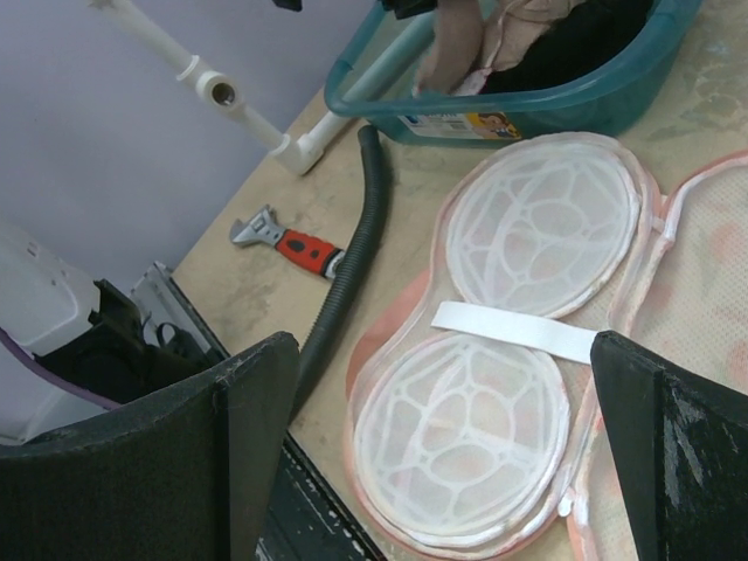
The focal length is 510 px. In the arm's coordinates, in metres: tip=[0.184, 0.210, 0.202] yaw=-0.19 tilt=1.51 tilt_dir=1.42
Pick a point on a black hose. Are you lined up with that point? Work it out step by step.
Black hose: pixel (366, 239)
Spot straight below the gripper: (624, 482)
Offset right in the image ≈ -0.190 m
Offset up in the image ≈ 0.242 m
Image right, in the arm's axes = (cos(yaw), sin(yaw)) = (cos(-0.19), sin(-0.19)) = (0.982, -0.189)
Image up, in the arm's axes = (-sin(yaw), cos(yaw)) = (0.189, 0.982)
Move = offset right × image right + offset up × image up = -0.190 × (0.982, -0.189) + 0.242 × (0.189, 0.982) = (-0.141, 0.274) m
New position = tip + move = (0.184, 0.210) + (-0.141, 0.274) = (0.043, 0.484) m
Length of the move = √((-0.141)² + 0.274²) = 0.308 m
Lined up (within 0.02 m)? 0.308 ≥ 0.02, so no
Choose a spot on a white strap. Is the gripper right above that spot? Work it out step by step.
White strap: pixel (514, 327)
Spot straight below the gripper: (624, 482)
Offset right in the image ≈ -0.051 m
Offset up in the image ≈ 0.107 m
Image right, in the arm's axes = (cos(yaw), sin(yaw)) = (cos(-0.19), sin(-0.19)) = (0.982, -0.189)
Image up, in the arm's axes = (-sin(yaw), cos(yaw)) = (0.189, 0.982)
Move = offset right × image right + offset up × image up = -0.051 × (0.982, -0.189) + 0.107 × (0.189, 0.982) = (-0.030, 0.115) m
New position = tip + move = (0.184, 0.210) + (-0.030, 0.115) = (0.154, 0.325) m
Length of the move = √((-0.030)² + 0.115²) = 0.119 m
Lined up (within 0.02 m)? 0.119 ≥ 0.02, so no
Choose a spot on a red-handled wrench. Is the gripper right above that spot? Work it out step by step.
Red-handled wrench: pixel (311, 251)
Spot straight below the gripper: (624, 482)
Offset right in the image ≈ -0.268 m
Offset up in the image ≈ 0.261 m
Image right, in the arm's axes = (cos(yaw), sin(yaw)) = (cos(-0.19), sin(-0.19)) = (0.982, -0.189)
Image up, in the arm's axes = (-sin(yaw), cos(yaw)) = (0.189, 0.982)
Move = offset right × image right + offset up × image up = -0.268 × (0.982, -0.189) + 0.261 × (0.189, 0.982) = (-0.214, 0.307) m
New position = tip + move = (0.184, 0.210) + (-0.214, 0.307) = (-0.030, 0.517) m
Length of the move = √((-0.214)² + 0.307²) = 0.374 m
Lined up (within 0.02 m)? 0.374 ≥ 0.02, so no
